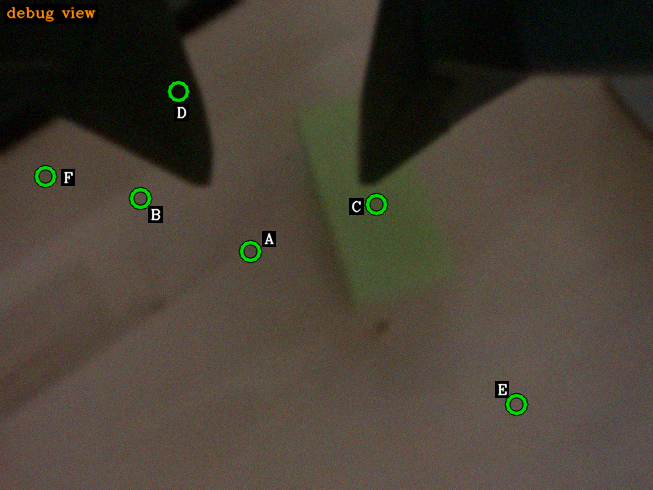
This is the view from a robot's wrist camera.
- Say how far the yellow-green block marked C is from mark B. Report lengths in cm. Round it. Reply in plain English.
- Straight-line distance, the yellow-green block marked C to mark B: 9 centimetres.
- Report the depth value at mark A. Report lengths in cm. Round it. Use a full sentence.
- From the lens, mark A is about 16 centimetres away.
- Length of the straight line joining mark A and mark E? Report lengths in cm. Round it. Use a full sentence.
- Going straight from mark A to mark E covers 10 centimetres.
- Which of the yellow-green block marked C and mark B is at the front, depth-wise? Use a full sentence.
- Of the yellow-green block marked C and mark B, the camera is closer to the yellow-green block marked C.
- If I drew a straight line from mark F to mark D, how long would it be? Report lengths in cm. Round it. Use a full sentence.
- Taking depth into account, mark F and mark D are 13 centimetres apart.
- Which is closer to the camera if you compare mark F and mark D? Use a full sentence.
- Mark F and mark D differ in depth, and the closer of them is mark D.
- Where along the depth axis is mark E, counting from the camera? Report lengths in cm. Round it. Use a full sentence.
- Mark E is at a depth of 14 centimetres.
